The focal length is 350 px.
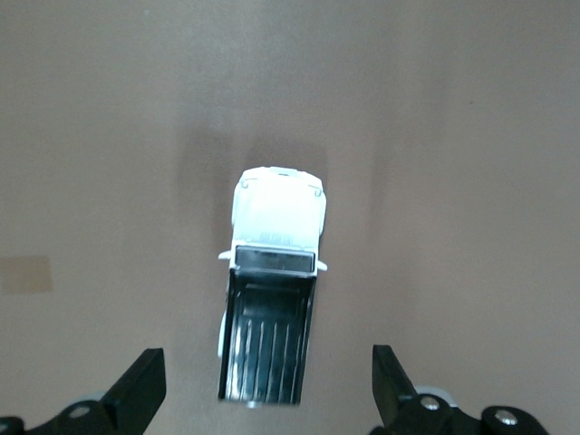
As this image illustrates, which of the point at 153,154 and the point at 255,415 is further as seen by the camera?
the point at 255,415

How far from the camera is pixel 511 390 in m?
0.242

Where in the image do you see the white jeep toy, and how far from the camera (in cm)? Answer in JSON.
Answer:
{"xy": [272, 290], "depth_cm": 17.6}

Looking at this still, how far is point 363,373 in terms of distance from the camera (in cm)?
23.3

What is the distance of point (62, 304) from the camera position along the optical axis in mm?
215

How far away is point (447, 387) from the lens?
23.8cm

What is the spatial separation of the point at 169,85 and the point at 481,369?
27.2 centimetres

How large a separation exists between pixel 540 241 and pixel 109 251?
0.275 m

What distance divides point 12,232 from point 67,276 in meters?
0.040

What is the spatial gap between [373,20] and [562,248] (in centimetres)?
19.1

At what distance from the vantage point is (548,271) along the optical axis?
232 millimetres

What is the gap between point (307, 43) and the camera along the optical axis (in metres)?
0.204

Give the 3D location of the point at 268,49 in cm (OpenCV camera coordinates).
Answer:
(-1.4, -10.0, 20.3)

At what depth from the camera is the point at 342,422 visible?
23.7cm

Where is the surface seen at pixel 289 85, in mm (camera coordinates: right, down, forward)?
(-2, -80, 206)

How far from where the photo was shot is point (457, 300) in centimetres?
23.1

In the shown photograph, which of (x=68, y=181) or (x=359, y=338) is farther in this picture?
(x=359, y=338)
